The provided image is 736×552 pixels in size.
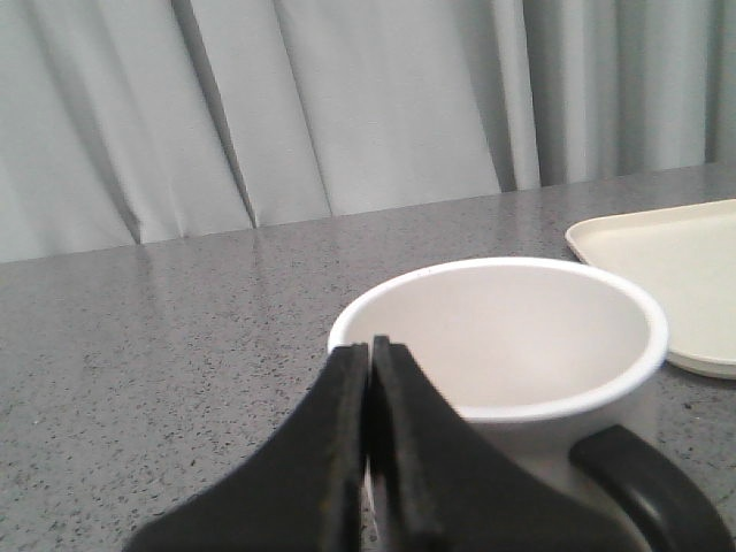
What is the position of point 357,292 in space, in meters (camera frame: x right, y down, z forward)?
(-0.009, 0.032, 0.425)

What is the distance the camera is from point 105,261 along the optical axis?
0.614 m

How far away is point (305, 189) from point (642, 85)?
15.02 inches

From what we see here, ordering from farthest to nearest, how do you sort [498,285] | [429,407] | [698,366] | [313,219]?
[313,219], [698,366], [498,285], [429,407]

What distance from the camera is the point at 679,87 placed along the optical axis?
58.6cm

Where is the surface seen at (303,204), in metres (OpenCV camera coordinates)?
(-0.074, -0.052, 0.636)

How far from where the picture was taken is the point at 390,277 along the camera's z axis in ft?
1.458

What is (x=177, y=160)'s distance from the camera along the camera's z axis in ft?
2.027

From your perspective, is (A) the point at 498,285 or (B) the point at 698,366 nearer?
(A) the point at 498,285

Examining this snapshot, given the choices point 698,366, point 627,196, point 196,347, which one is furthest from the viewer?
point 627,196

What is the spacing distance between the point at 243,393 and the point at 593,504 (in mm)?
223

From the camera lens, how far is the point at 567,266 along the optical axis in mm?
194

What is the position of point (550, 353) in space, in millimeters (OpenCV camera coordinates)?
(64, 36, 200)

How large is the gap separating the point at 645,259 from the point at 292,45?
40.5 centimetres

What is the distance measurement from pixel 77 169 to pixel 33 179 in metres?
0.054

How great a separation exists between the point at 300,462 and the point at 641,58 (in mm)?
653

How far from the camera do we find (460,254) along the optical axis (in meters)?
0.466

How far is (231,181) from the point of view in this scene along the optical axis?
631 mm

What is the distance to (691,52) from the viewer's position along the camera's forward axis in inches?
22.53

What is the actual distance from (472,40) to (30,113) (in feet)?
1.567

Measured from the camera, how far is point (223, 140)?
2.050 ft

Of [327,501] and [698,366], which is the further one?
[698,366]

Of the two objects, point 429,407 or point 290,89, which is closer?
point 429,407
